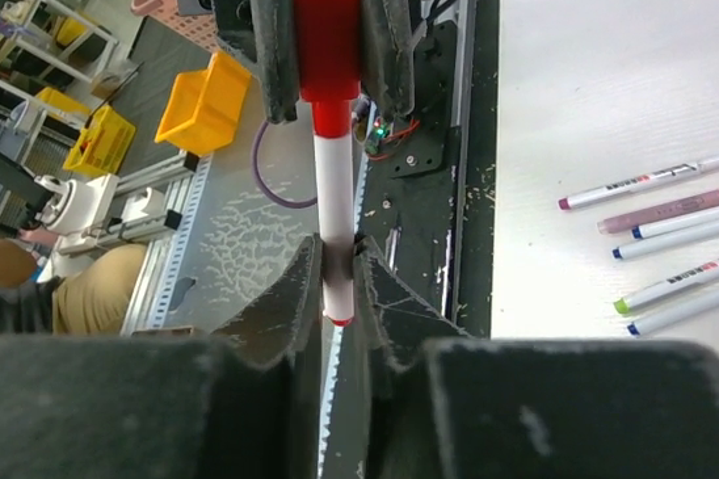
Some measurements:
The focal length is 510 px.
**Question:** How far away is the barrel seen at column 336, row 176 from the hand's fingertips?
**Answer:** Estimated at 3.4 cm.

**Question:** from the fingertips, is the red pen cap seen at column 326, row 34 under 3 cm away
**Answer:** No.

